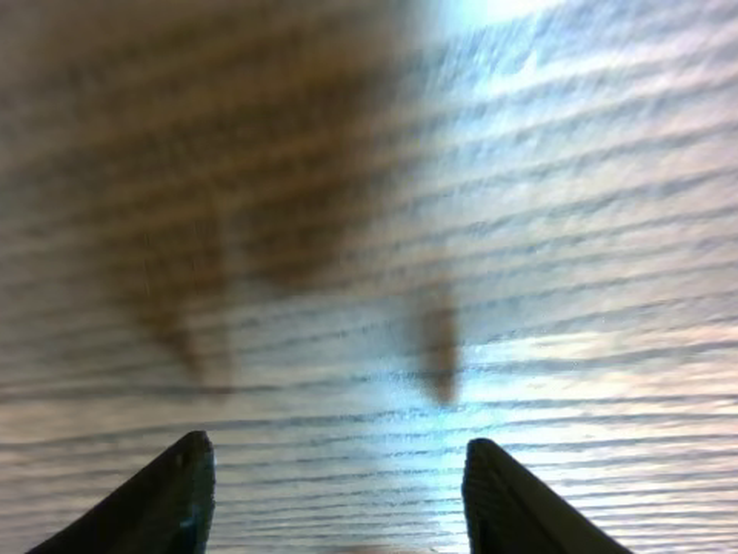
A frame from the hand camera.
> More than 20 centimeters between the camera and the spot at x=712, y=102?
No
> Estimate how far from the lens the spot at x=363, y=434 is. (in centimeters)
10.9
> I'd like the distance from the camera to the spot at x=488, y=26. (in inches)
3.0
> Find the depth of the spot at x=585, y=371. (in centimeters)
10.6
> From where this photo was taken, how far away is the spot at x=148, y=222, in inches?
3.4
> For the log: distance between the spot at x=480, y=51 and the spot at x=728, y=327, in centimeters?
7.5
